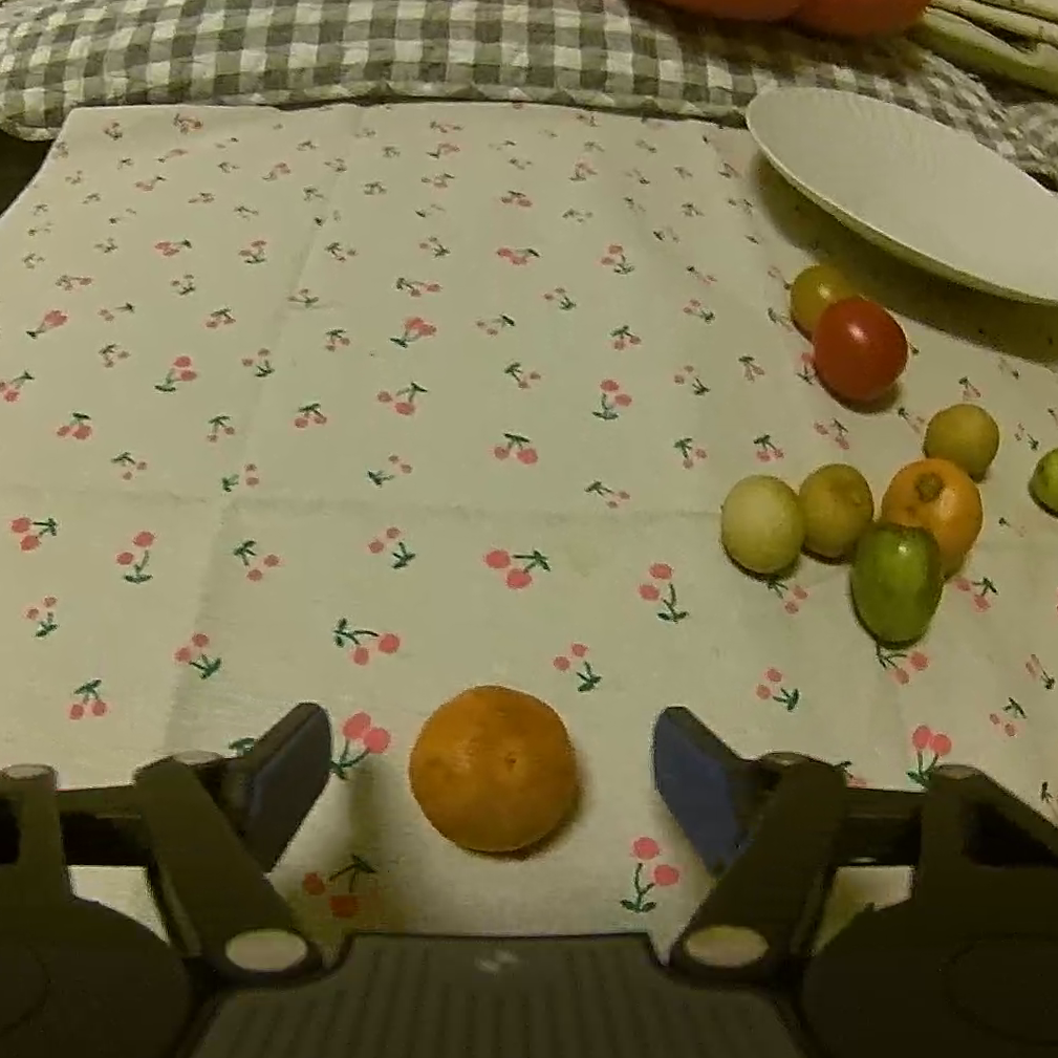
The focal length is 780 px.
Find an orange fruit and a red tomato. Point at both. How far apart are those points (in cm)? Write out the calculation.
Orange fruit: pixel (491, 767), depth ≈ 15.7 cm
Red tomato: pixel (858, 336), depth ≈ 25.6 cm
Gap in the image plane ≈ 17.9 cm
Depth gap = 25.6 - 15.7 = 9.9 cm
Distance = sqrt(gap in the image plane^2 + depth gap^2) = sqrt(17.9^2 + 9.9^2) = 20.5 cm
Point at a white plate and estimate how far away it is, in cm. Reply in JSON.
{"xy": [899, 175], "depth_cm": 38.0}
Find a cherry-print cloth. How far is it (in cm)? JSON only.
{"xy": [368, 411], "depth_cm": 25.3}
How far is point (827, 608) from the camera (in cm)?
21.4
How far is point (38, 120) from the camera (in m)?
0.38
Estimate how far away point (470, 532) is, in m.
0.23
